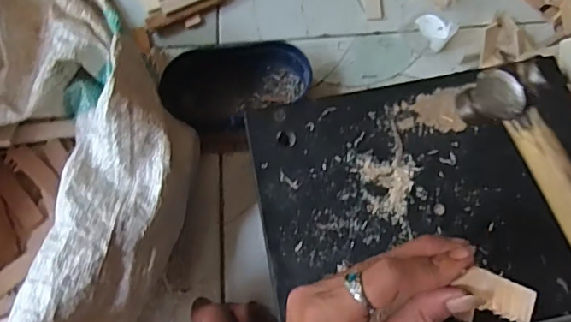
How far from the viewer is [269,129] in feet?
1.449

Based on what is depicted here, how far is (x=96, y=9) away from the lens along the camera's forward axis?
1.582ft

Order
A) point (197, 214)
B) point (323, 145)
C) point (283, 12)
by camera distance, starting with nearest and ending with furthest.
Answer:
point (323, 145) < point (197, 214) < point (283, 12)

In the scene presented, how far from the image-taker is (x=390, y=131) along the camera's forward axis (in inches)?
17.18

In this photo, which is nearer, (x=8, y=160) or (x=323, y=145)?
(x=323, y=145)

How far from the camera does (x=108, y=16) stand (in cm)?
47.1

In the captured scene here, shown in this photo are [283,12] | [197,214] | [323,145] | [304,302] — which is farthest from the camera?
[283,12]

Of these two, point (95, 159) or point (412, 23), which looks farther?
point (412, 23)

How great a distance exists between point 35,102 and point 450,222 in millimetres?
379

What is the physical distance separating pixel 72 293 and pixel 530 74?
355 mm

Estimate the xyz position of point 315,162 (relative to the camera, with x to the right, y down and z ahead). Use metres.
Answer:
(0.025, -0.001, 0.433)

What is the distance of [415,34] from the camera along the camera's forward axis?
0.600 m

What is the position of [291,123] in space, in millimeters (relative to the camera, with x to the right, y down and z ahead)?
(5, -33, 442)

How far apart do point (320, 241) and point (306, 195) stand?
0.037 meters

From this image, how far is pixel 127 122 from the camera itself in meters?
0.449

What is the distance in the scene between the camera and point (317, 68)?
59.4cm

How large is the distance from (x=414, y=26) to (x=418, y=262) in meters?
0.378

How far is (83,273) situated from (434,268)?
269 millimetres

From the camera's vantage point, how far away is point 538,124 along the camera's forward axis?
0.806ft

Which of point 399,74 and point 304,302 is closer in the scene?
point 304,302

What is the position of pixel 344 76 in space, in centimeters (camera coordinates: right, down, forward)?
(6.8, -9.8, 59.5)

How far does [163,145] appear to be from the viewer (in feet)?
1.516

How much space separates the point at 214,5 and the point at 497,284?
17.85 inches
